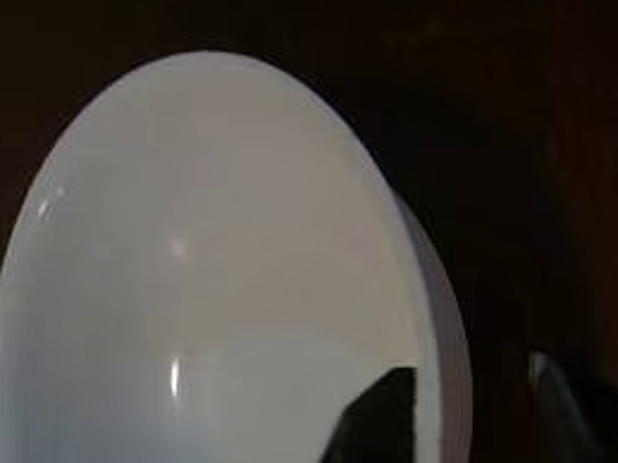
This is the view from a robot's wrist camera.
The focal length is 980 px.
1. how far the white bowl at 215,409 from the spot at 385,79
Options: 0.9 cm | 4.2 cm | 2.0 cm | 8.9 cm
8.9 cm
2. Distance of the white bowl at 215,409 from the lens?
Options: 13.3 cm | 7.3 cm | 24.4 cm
24.4 cm
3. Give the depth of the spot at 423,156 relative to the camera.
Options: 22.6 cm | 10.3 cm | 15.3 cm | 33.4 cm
22.6 cm
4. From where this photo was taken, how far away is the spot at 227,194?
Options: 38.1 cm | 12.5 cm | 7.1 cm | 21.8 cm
21.8 cm
